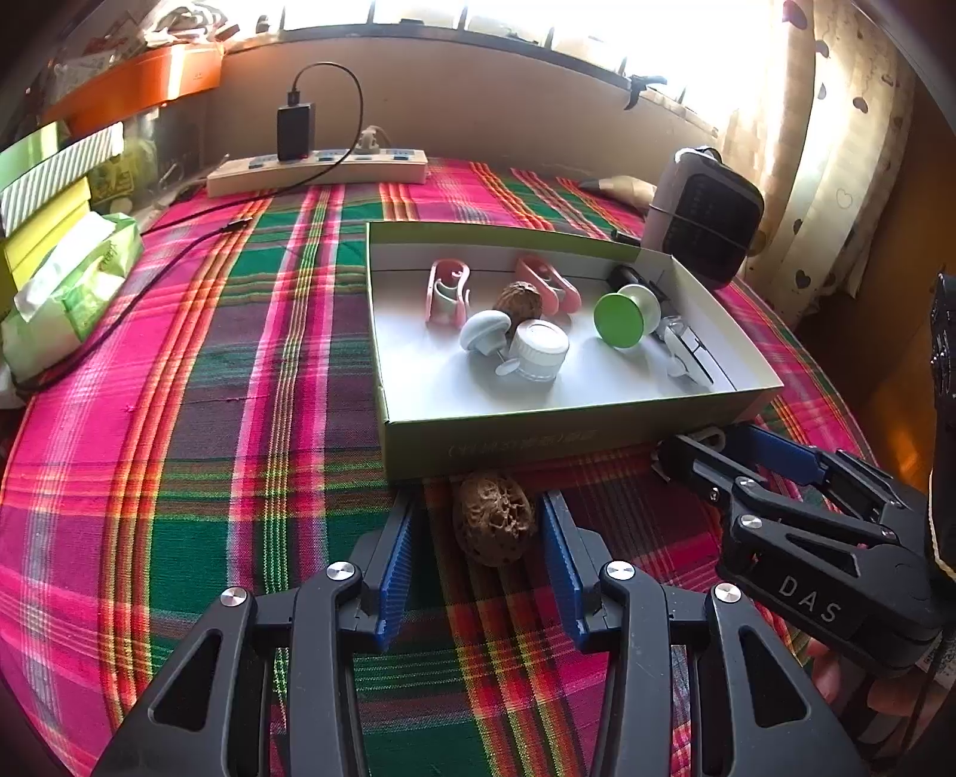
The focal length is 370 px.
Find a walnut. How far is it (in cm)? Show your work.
Location: (518, 302)
Endpoints: (507, 286), (528, 319)
Apparent size = √((528 − 507)² + (319 − 286)²) = 39 px
Physical size ≈ 2.0 cm
Depth = focal length × physical size / apparent size = 370 × 2.0 / 39 = 19.0 cm
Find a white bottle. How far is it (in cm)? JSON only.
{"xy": [538, 353], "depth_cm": 16.5}
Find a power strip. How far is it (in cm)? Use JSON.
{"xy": [316, 170], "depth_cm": 30.0}
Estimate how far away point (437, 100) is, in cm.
41.3
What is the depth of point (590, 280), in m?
0.26
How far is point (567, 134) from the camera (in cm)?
48.1
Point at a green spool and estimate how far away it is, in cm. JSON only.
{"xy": [625, 316], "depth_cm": 19.4}
